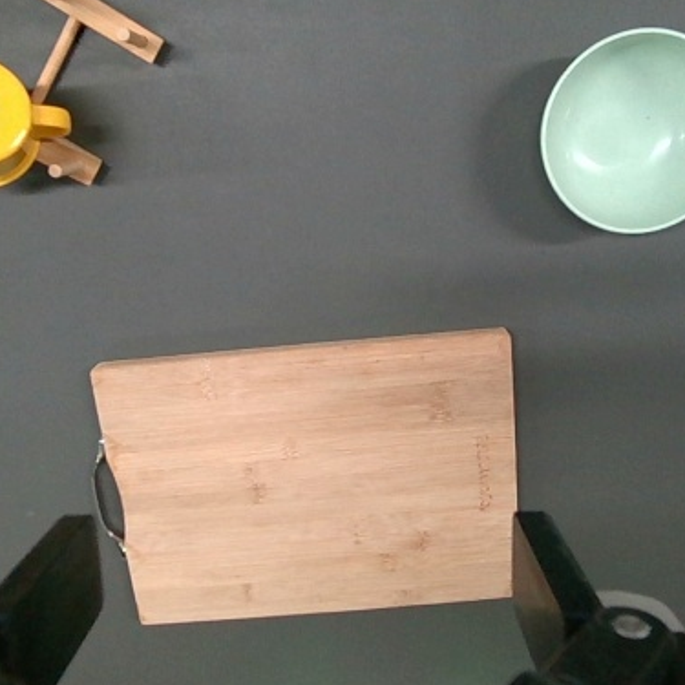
measured fingertip distance to the board at (313, 468) - 0.419 metres
